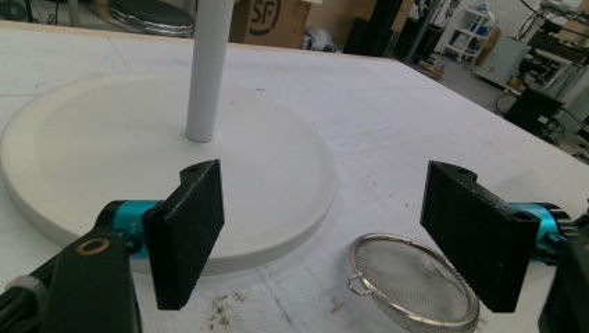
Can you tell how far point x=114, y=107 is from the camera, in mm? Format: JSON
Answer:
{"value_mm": 216}
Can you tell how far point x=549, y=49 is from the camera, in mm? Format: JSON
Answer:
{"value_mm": 4003}
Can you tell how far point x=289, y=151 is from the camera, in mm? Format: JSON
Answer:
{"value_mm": 237}
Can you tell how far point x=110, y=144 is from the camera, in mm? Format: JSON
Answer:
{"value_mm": 184}
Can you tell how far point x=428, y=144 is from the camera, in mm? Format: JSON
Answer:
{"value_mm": 362}
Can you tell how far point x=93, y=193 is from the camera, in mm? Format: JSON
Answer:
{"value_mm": 152}
